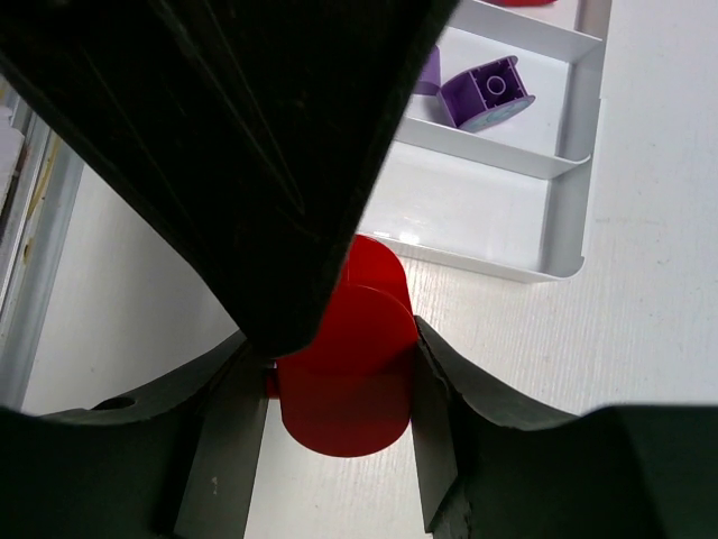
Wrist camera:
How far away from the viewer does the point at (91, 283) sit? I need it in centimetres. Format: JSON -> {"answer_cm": 28.8}
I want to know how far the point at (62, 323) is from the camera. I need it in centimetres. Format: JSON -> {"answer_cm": 28.3}
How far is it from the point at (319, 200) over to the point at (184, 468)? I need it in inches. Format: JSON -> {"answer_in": 2.0}
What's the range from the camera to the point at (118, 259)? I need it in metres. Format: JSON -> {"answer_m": 0.292}
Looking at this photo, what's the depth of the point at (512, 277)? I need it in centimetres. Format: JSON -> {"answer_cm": 32.3}
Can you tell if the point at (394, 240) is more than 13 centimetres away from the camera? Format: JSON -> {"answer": true}
